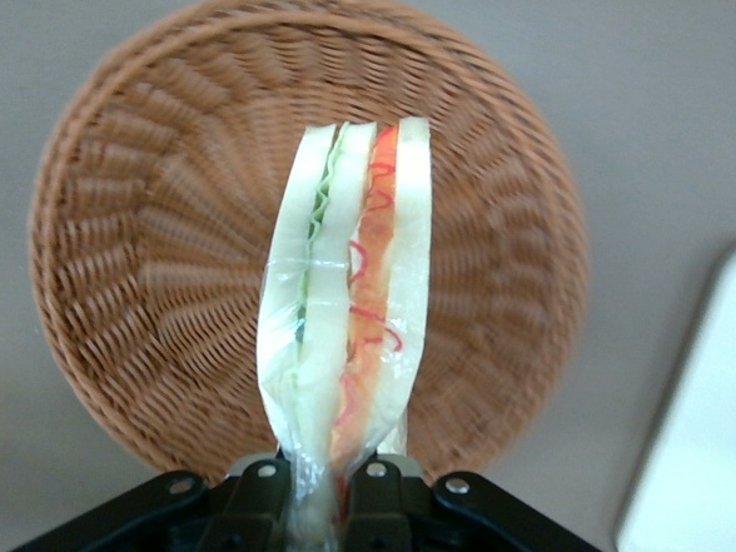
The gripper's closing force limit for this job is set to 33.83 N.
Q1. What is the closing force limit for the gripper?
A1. 33.83 N

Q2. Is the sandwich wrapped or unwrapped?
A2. The sandwich is wrapped in clear plastic.

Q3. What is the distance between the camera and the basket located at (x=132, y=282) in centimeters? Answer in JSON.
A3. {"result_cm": 29.9}

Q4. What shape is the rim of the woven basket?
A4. Round

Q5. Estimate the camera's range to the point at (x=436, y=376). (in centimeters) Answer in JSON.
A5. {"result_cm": 31.2}

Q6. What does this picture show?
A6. A black gripper holds a sandwich in clear wrapping over a round brown woven basket on a grey surface.

